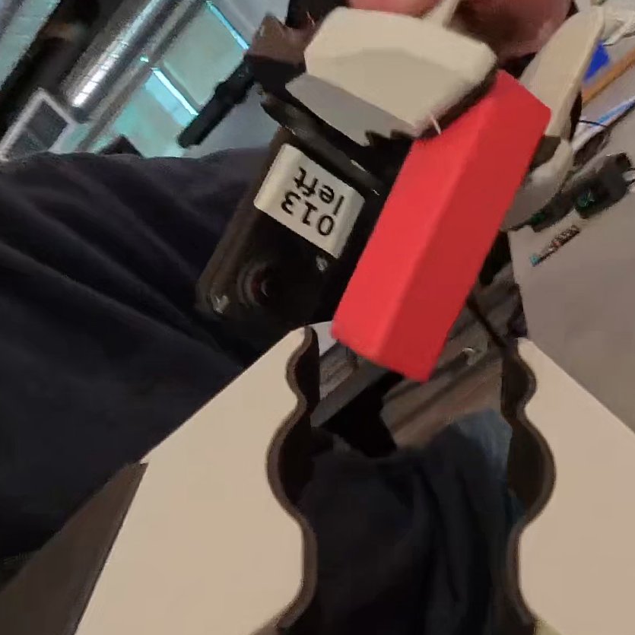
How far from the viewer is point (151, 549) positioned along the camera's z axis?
7.9 centimetres

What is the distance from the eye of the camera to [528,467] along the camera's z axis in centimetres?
9.5

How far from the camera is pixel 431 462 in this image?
0.494 metres

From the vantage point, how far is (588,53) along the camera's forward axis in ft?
0.518

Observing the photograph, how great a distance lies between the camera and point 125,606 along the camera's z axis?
0.234 feet

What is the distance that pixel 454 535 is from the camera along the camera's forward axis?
409 mm

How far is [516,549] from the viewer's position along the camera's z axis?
0.239 feet
